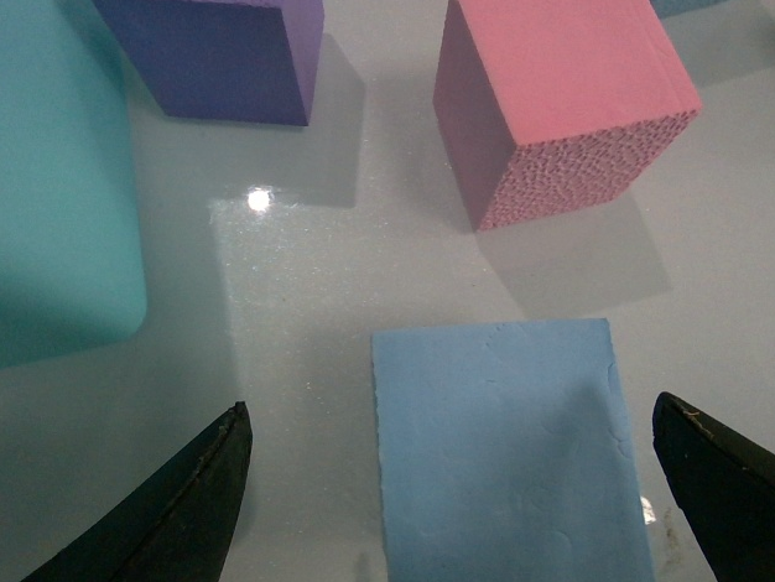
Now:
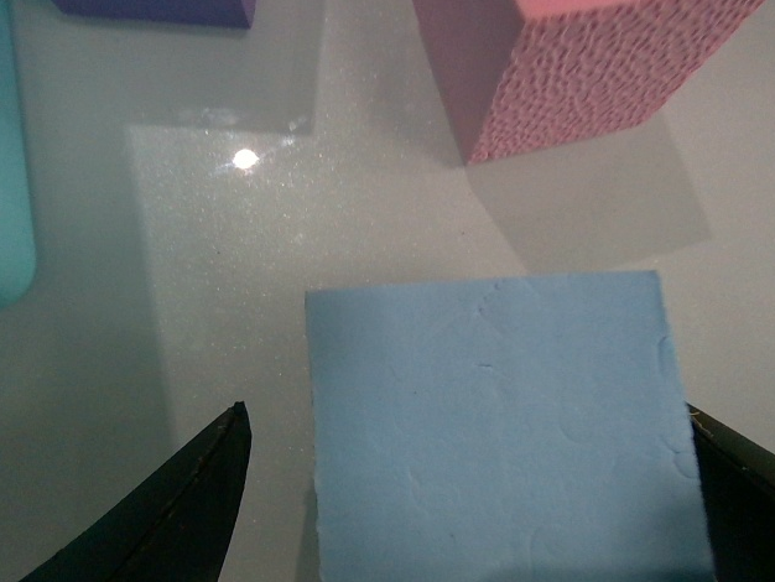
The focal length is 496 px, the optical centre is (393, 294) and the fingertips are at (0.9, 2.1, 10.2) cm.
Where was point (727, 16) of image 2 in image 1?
[662, 135]
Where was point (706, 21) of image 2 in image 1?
[647, 139]
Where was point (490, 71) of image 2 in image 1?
[493, 172]
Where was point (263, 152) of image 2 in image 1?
[316, 221]
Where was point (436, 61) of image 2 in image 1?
[452, 151]
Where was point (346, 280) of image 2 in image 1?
[384, 321]
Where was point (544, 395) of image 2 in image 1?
[530, 401]
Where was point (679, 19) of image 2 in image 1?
[626, 139]
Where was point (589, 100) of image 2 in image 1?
[569, 187]
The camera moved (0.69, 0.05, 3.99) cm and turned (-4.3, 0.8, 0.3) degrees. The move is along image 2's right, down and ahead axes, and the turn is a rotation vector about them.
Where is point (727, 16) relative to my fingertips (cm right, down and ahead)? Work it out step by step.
Same point in image 1: (662, 135)
Lens distortion: small
With the camera's turn undone = (662, 135) rotated by (4.3, -0.8, -0.3) degrees = (659, 93)
Parallax in y = 93 - 16 = 77 px
Pixels from centre = 93 - 294 = -201 px
Depth = (focal length · move down - pixels from centre · move ahead) / parallax = (496 · 0.05 - (-201) · 3.99) / 77 = (24.8 - (-801.99)) / 77 = 826.79 / 77 = 10.7 cm
Right of the camera = (x - centre x) · depth / focal length = (727 - 393) · 10.7 / 496 = 7.2 cm
Down from the camera = (y - centre y) · depth / focal length = (16 - 294) · 10.7 / 496 = -6.0 cm
Offset = (right, down, depth) - fingertips = (7.2, -6.0, 10.7) - (0.9, 2.1, 10.2) = (6.3, -8.1, 0.5) cm
Between the fingers? no
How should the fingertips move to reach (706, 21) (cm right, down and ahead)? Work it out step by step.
Same point in image 1: (647, 139)
Lens distortion: small
With the camera's turn undone = (647, 139) rotated by (4.3, -0.8, -0.3) degrees = (644, 97)
Parallax in y = 97 - 21 = 76 px
Pixels from centre = 97 - 294 = -197 px
Depth = (focal length · move down - pixels from centre · move ahead) / parallax = (496 · 0.05 - (-197) · 3.99) / 76 = (24.8 - (-786.03)) / 76 = 810.83 / 76 = 10.7 cm
Right of the camera = (x - centre x) · depth / focal length = (706 - 393) · 10.7 / 496 = 6.8 cm
Down from the camera = (y - centre y) · depth / focal length = (21 - 294) · 10.7 / 496 = -5.9 cm
Offset = (right, down, depth) - fingertips = (6.8, -5.9, 10.7) - (0.9, 2.1, 10.2) = (5.9, -8.0, 0.5) cm
Between the fingers? no
